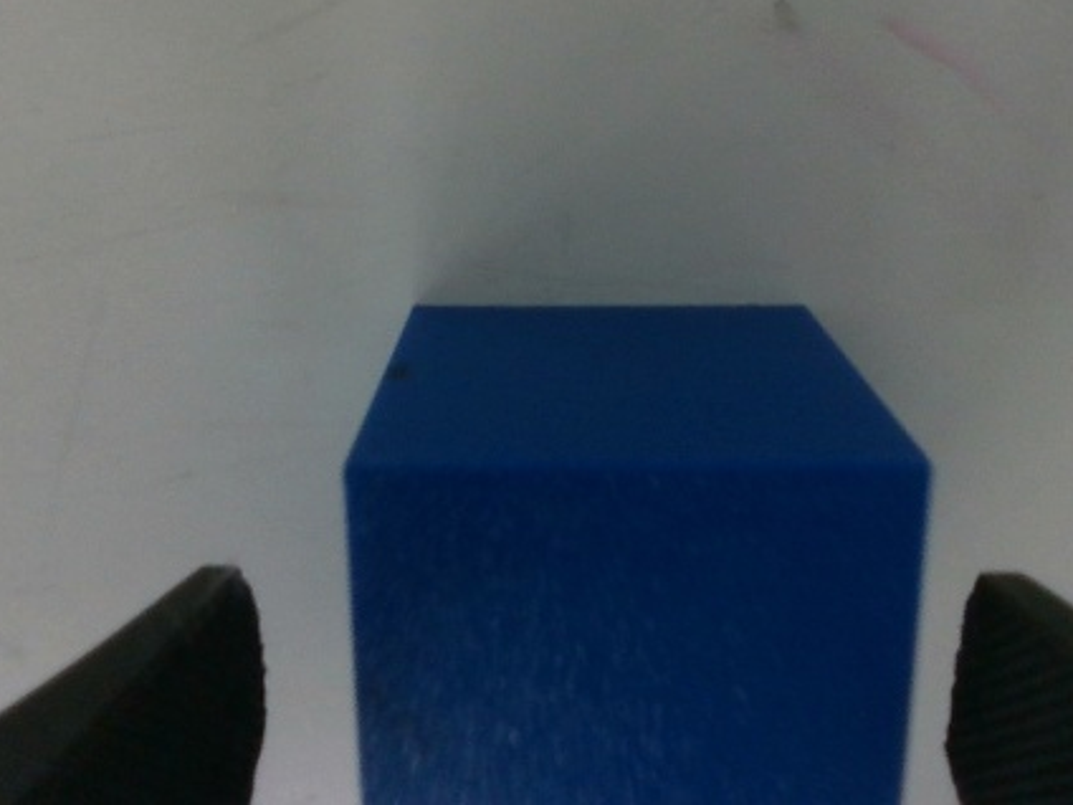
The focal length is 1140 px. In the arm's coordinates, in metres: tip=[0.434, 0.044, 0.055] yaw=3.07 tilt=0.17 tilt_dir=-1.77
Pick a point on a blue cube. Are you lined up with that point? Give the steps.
Blue cube: at (631, 525)
Going straight down, the gripper lands at: (602, 664)
Offset right in the image: about 0.000 m
Offset up in the image: about 0.021 m
Image right, in the arm's axes = (cos(yaw), sin(yaw)) = (cos(3.07), sin(3.07)) = (-0.997, 0.072)
Image up, in the arm's axes = (-sin(yaw), cos(yaw)) = (-0.072, -0.997)
Move = offset right * image right + offset up * image up = 0.000 * (-0.997, 0.072) + 0.021 * (-0.072, -0.997) = (-0.002, -0.021) m
Goal = tip + move = (0.434, 0.044) + (-0.002, -0.021) = (0.432, 0.023) m
Length of the move = sqrt((-0.002)^2 + (-0.021)^2) = 0.021 m
Lined up (within 0.02 m)? 0.021 >= 0.02, so no
